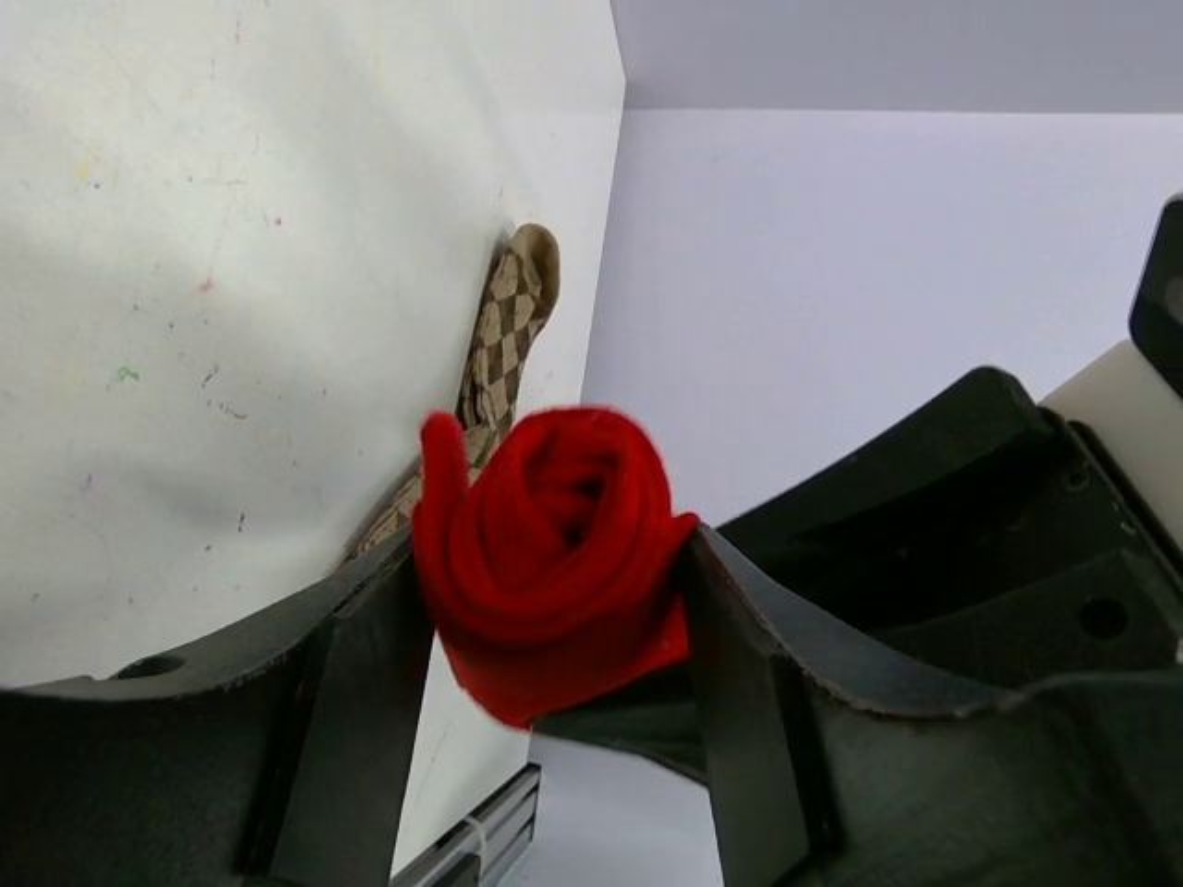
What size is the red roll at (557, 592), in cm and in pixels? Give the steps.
True size: about 5.9 cm
Endpoints: (550, 412), (562, 709)
Size in pixels = sqrt((562 - 550)^2 + (709 - 412)^2) = 297 px
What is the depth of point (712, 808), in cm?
11.3
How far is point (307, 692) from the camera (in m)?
0.08
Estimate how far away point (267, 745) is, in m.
0.07
